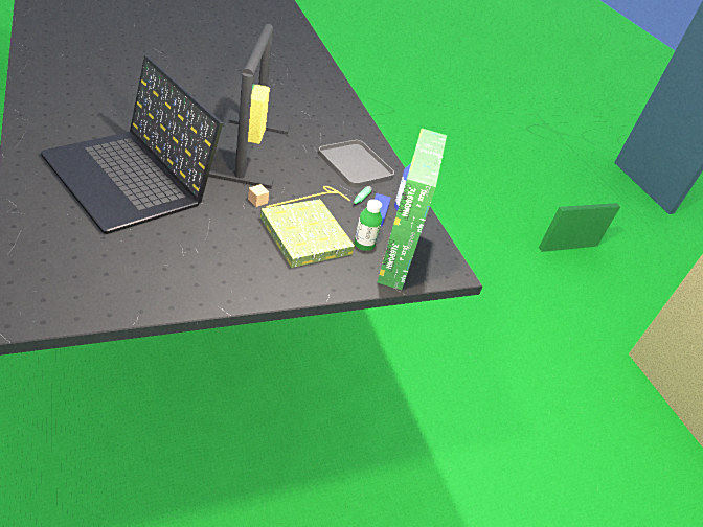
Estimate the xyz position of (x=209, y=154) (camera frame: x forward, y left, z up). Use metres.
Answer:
(1.336, 0.304, 0.235)

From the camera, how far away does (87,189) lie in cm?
135.6

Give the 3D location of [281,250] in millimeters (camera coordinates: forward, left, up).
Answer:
(1334, 149, 28)

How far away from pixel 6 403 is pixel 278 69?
1322 millimetres

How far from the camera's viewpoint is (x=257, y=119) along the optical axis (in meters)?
1.411

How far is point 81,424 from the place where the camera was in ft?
6.202

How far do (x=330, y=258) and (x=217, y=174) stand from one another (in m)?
0.368

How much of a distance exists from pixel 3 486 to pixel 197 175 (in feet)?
3.487

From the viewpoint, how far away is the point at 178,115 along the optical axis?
139.4 cm

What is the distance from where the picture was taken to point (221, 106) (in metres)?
1.747

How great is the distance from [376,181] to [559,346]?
1.327 m

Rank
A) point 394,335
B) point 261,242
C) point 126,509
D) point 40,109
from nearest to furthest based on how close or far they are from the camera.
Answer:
1. point 261,242
2. point 40,109
3. point 126,509
4. point 394,335

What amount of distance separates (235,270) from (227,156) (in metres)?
0.418

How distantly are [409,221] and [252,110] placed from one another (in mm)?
468

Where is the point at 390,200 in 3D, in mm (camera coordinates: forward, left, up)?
(1560, -99, 160)

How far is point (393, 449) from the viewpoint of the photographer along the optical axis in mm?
2018

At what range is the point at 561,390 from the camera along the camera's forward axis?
2.337 meters

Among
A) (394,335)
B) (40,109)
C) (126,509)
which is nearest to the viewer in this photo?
(40,109)

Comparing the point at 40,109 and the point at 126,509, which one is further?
the point at 126,509

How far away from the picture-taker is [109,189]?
1.370m

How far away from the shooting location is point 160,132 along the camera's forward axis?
1454 mm
